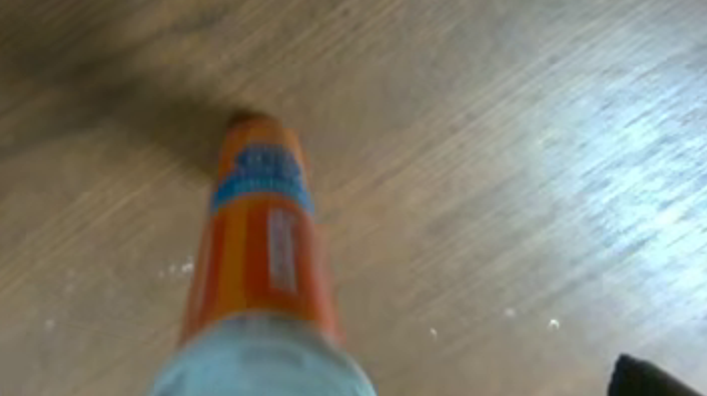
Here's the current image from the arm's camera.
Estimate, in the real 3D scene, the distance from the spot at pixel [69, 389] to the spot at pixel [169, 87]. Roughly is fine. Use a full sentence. Measured in 3D, the distance from the spot at pixel [69, 389] to the spot at pixel [169, 87] is 12 centimetres.
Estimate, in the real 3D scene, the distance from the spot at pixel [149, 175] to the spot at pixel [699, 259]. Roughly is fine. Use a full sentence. Measured in 3D, the distance from the spot at pixel [149, 175] to the spot at pixel [699, 259] is 20 centimetres.
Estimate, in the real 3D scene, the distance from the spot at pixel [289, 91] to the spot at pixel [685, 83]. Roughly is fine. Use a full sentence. Measured in 3D, the distance from the spot at pixel [289, 91] to the spot at pixel [685, 83] is 13 centimetres.
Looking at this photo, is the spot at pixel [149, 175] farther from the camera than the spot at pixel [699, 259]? no
